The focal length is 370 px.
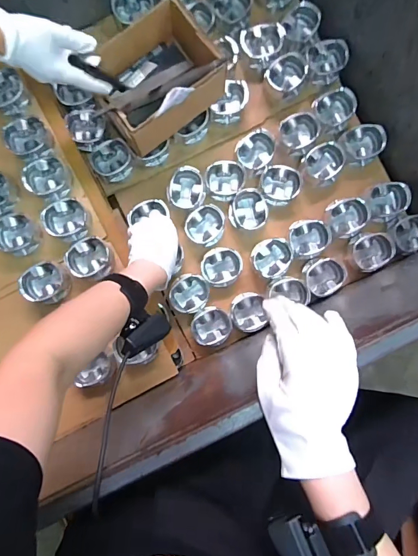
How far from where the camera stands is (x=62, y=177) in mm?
662

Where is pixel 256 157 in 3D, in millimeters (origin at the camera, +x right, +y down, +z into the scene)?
(90, -233, 742)

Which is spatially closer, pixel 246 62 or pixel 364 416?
pixel 364 416

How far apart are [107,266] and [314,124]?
1.515 feet

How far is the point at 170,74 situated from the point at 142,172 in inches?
7.03

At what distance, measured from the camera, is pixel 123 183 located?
739mm

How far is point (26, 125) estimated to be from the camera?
648 millimetres

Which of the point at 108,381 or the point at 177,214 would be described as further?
the point at 177,214

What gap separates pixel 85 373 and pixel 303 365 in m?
0.435

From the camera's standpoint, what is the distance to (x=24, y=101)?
2.181ft

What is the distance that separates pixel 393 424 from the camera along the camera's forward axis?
21.65 inches

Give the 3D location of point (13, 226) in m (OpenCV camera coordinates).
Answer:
(-0.344, -0.090, 0.643)

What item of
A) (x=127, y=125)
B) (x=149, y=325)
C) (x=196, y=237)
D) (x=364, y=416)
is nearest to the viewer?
(x=149, y=325)

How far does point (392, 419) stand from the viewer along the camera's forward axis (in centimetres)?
55.2

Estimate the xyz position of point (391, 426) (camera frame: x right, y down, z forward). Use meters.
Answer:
(0.261, 0.215, 0.547)

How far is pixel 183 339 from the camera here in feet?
2.420

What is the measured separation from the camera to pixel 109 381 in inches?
25.32

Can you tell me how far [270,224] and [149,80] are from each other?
13.88 inches

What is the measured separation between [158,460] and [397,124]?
68.3 centimetres

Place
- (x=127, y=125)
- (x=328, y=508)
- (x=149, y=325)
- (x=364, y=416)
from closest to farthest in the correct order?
(x=328, y=508)
(x=149, y=325)
(x=364, y=416)
(x=127, y=125)

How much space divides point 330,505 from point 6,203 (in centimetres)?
65.7

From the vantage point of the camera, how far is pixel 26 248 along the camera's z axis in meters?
0.644

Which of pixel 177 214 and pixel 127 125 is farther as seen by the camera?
pixel 177 214
